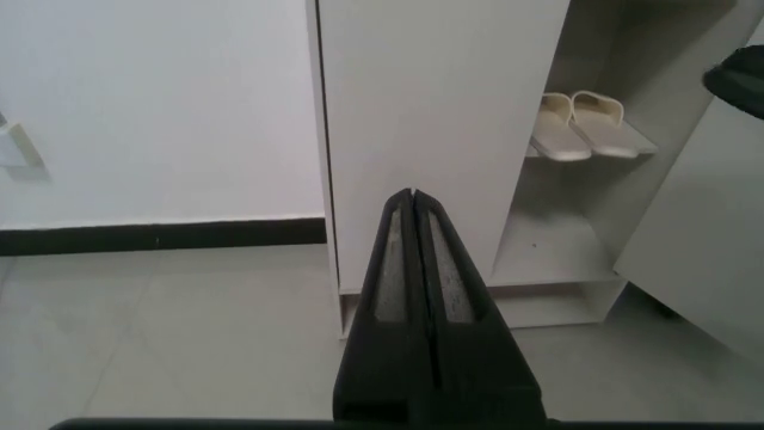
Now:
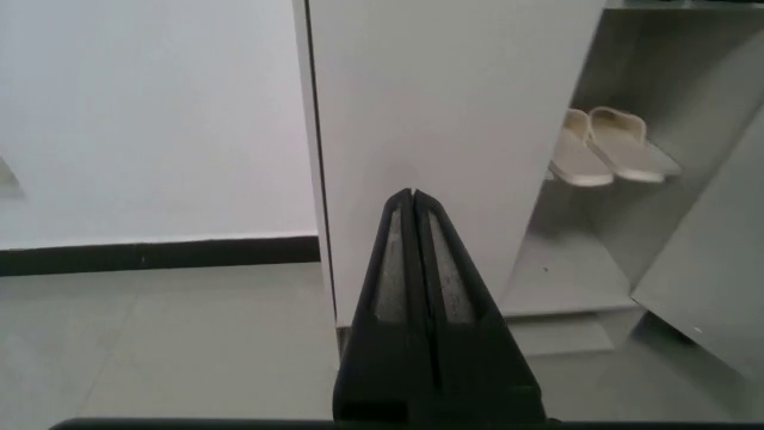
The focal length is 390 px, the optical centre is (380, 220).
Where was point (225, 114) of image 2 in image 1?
[236, 100]
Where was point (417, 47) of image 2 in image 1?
[411, 30]
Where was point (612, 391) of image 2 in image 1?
[597, 357]
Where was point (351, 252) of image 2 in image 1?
[354, 219]
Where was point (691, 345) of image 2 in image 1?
[676, 317]
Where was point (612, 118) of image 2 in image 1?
[595, 103]
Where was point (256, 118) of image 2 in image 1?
[265, 104]
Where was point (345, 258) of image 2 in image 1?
[349, 225]
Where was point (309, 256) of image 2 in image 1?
[316, 238]
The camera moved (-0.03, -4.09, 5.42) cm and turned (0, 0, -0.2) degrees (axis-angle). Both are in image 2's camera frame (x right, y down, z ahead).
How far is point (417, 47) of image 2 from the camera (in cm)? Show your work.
Match in image 1: (411, 30)
Lens distortion: small
Corrected for the turn = (411, 30) rotated by (0, 0, 0.2) degrees = (412, 30)
Parallax in y = 30 - 47 = -17 px
Pixels from centre = 30 - 220 = -190 px
Depth = (focal length * move down - pixels from centre * move ahead) / parallax = (390 * (-4.09) - (-190) * 5.42) / (-17) = (-1595.1 - (-1029.8)) / (-17) = -565.3 / (-17) = 33.3 cm
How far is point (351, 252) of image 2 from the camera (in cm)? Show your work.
Match in image 1: (354, 219)
Lens distortion: small
Corrected for the turn = (354, 219) rotated by (0, 0, 0.2) degrees = (354, 219)
Parallax in y = 219 - 252 = -33 px
Pixels from centre = 219 - 220 = -1 px
Depth = (focal length * move down - pixels from centre * move ahead) / parallax = (390 * (-4.09) - (-1) * 5.42) / (-33) = (-1595.1 - (-5.42)) / (-33) = -1589.68 / (-33) = 48.2 cm
